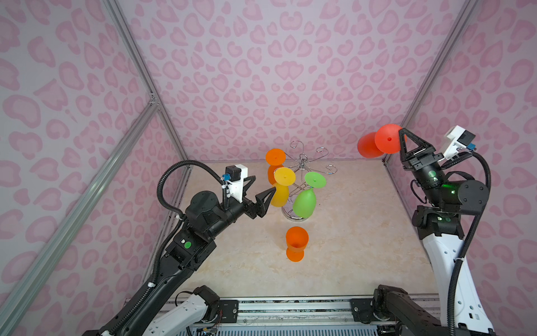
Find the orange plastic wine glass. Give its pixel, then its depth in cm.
(297, 237), 76.8 cm
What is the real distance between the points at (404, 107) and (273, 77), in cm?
64.6
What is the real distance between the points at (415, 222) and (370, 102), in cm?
67.7
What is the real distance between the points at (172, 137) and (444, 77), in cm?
125.8
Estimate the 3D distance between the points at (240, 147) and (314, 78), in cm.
53.3
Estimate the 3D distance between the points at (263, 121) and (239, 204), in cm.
64.4
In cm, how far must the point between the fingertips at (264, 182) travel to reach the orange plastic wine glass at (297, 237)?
28.0
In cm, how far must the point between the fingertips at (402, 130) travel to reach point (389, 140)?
3.8
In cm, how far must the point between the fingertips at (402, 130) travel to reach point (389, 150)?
5.7
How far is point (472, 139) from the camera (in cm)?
47.1
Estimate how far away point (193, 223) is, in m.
0.45
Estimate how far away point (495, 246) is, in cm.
66.7
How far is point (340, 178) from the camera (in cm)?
114.2
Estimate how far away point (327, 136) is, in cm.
114.5
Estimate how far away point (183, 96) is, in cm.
95.8
